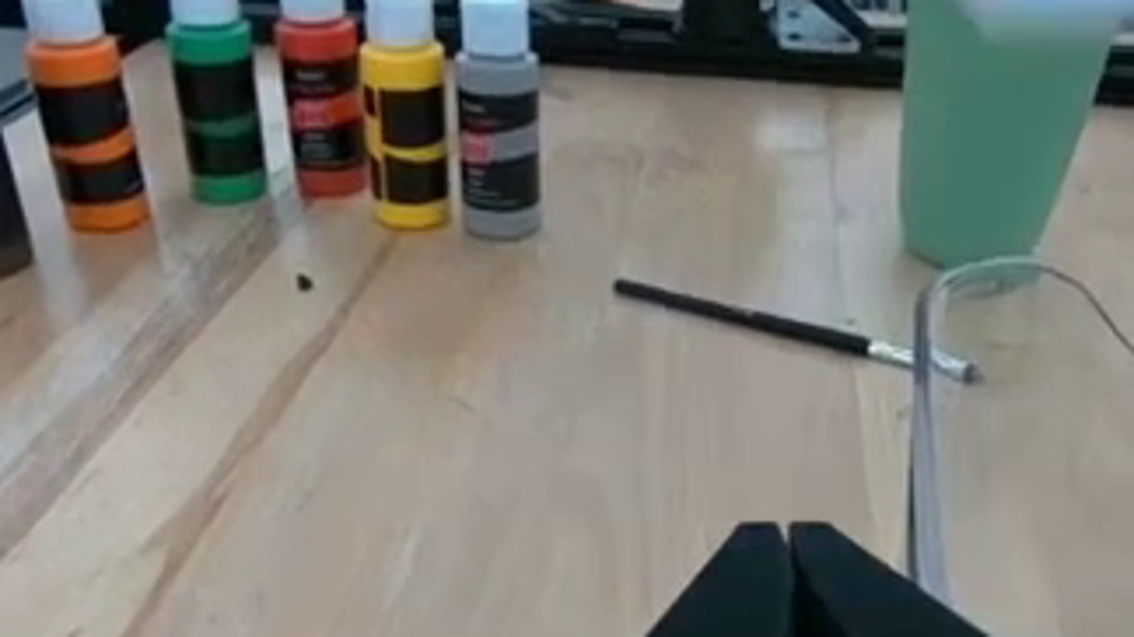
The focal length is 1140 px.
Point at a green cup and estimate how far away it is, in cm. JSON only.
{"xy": [1002, 85], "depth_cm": 43.5}
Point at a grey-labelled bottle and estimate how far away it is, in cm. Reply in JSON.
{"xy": [498, 68], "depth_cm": 45.9}
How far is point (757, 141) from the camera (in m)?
0.611
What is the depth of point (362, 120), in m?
0.510
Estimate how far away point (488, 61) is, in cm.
45.8
